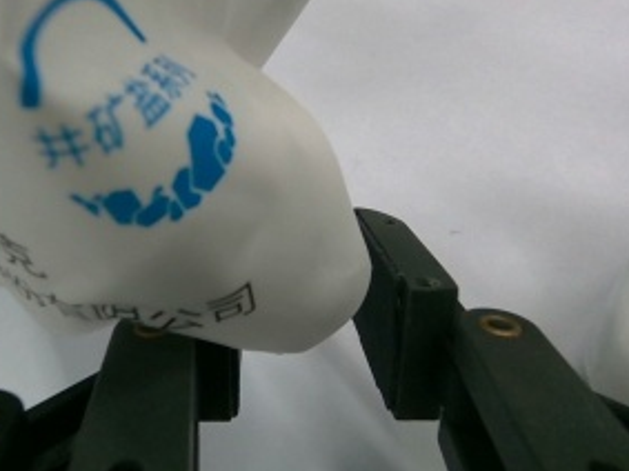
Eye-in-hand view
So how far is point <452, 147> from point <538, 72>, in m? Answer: 0.051m
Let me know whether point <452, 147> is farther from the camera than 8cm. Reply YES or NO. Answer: YES
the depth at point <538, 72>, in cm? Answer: 18.9cm
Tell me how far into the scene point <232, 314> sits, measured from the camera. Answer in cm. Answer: 6.2cm
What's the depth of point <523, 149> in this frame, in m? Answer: 0.165m
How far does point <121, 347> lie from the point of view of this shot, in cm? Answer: 6.5cm
